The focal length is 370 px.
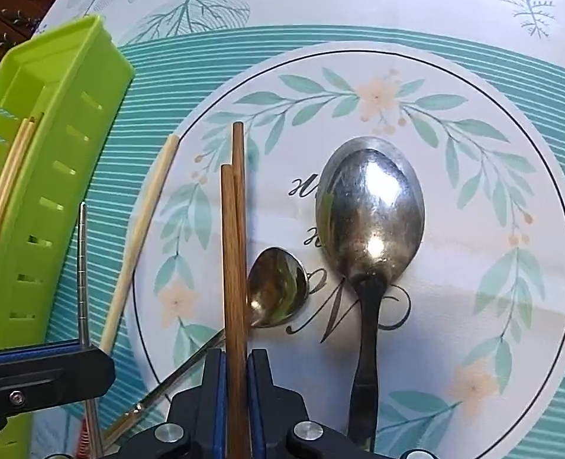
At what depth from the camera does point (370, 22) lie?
0.533 ft

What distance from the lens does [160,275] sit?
156mm

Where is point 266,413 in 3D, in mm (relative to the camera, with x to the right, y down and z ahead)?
(-3, 46, 84)

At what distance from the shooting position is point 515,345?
0.110m

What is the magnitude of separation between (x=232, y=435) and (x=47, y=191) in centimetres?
14.4

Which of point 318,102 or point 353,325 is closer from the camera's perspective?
point 353,325

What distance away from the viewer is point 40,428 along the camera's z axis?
0.154 m

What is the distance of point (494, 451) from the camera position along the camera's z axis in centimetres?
10.0

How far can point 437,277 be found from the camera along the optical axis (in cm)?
12.5

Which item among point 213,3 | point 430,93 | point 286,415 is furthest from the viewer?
point 213,3

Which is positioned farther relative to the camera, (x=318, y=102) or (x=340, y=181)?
(x=318, y=102)

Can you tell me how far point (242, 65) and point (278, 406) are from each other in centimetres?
15.9

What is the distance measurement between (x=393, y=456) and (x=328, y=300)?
0.213 ft

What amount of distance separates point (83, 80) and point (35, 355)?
0.139 metres

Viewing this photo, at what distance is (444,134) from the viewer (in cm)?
13.8

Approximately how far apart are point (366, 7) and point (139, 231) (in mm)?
165

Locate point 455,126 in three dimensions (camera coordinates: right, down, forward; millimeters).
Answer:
(73, -45, 137)

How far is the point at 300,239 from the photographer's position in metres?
0.143

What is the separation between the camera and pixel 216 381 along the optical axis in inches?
3.70

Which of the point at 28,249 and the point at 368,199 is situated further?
the point at 28,249

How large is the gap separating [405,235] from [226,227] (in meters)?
0.065

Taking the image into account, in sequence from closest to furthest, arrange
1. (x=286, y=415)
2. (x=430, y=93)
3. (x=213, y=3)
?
1. (x=286, y=415)
2. (x=430, y=93)
3. (x=213, y=3)

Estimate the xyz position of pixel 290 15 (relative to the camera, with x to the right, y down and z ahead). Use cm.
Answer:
(0.8, -11.8, 17.7)
